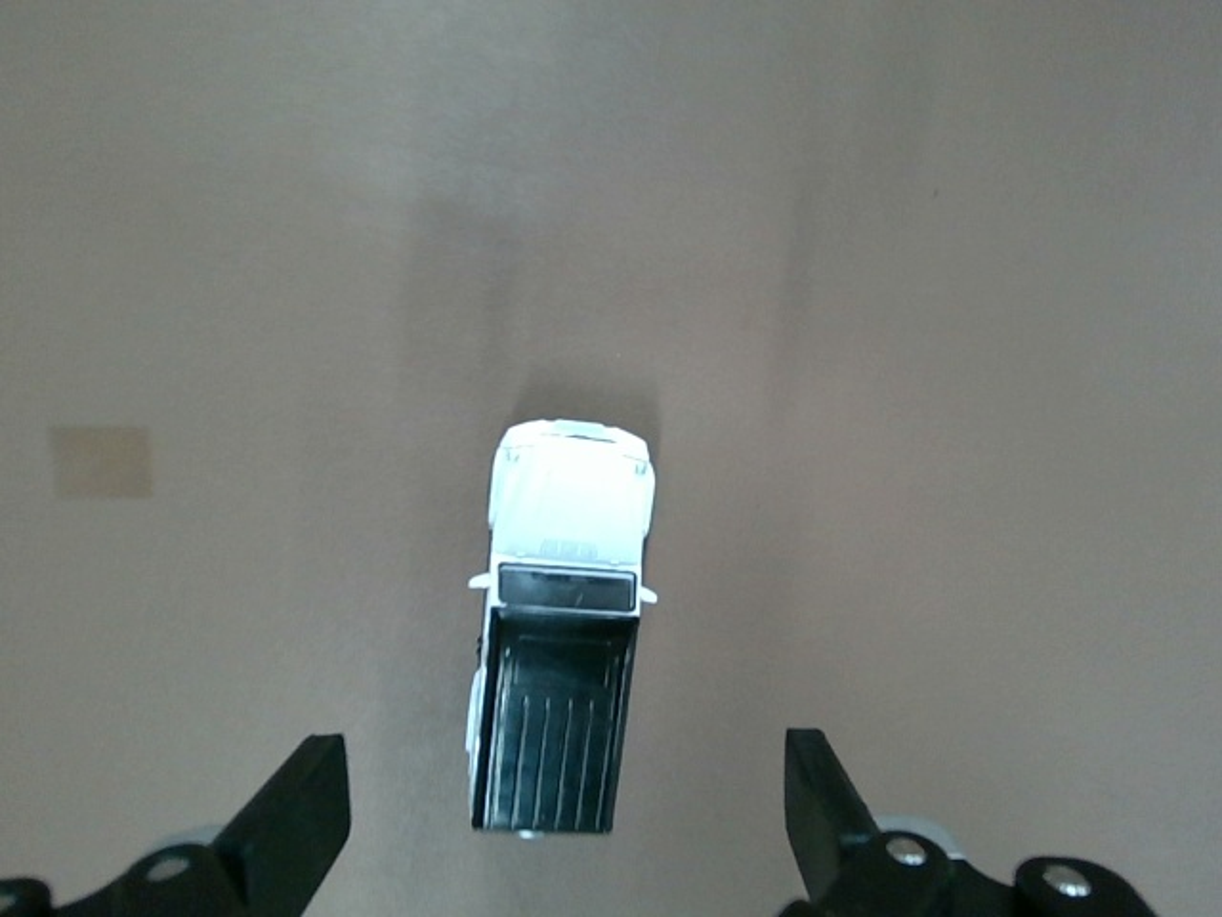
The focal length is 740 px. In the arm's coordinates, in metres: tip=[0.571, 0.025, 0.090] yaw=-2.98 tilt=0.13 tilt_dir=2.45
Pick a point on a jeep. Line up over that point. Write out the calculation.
Jeep: pixel (558, 633)
Spot straight below the gripper: (565, 645)
Gap right in the image: about -0.002 m
Gap up in the image: about 0.004 m
Image right, in the arm's axes = (cos(yaw), sin(yaw)) = (cos(-2.98), sin(-2.98)) = (-0.987, -0.161)
Image up, in the arm's axes = (-sin(yaw), cos(yaw)) = (0.161, -0.987)
Move = gap right * image right + gap up * image up = -0.002 * (-0.987, -0.161) + 0.004 * (0.161, -0.987) = (0.003, -0.004) m
Target = tip + move = (0.571, 0.025) + (0.003, -0.004) = (0.574, 0.021) m
Length of the move = sqrt(0.003^2 + (-0.004)^2) = 0.005 m
Already lined up (within 0.02 m)? 0.005 < 0.02, so yes
